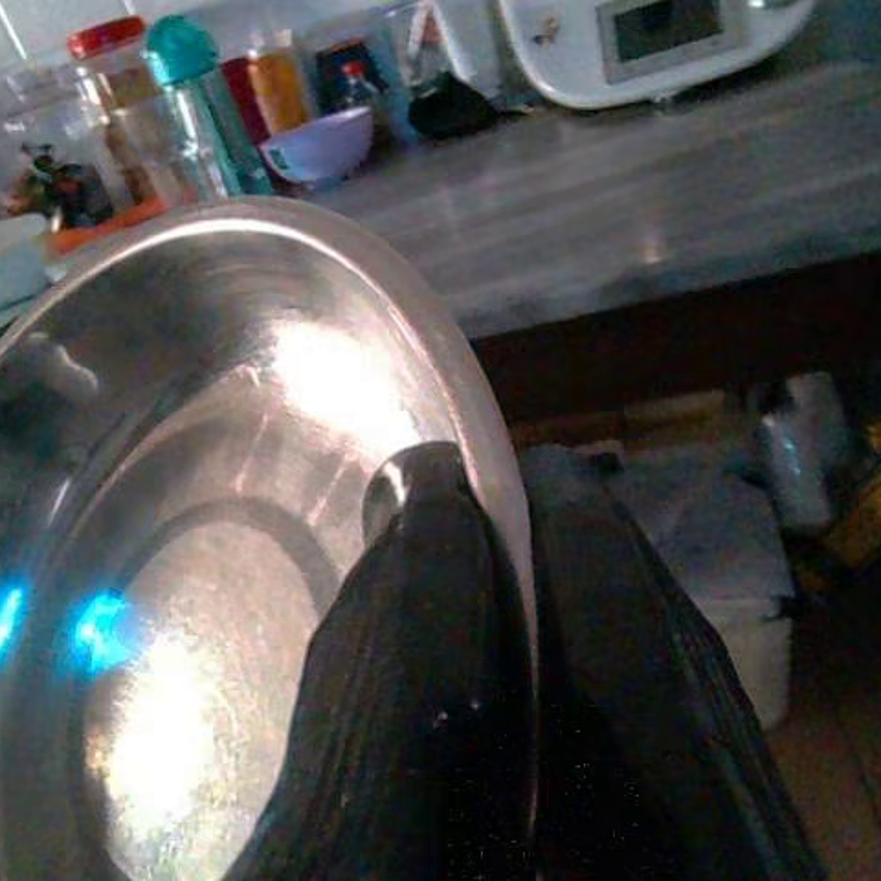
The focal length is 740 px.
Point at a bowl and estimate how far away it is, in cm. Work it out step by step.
Location: (314, 155)
Edge pixels: (275, 170), (372, 131)
Size in pixels = √((372 − 275)² + (170 − 131)²) = 105 px
Physical size ≈ 11.9 cm
Distance from the camera = focal length × physical size / size in pixels = 740 × 11.9 / 105 = 83.9 cm
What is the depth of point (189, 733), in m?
0.140
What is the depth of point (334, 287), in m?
0.116
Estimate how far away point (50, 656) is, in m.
0.171
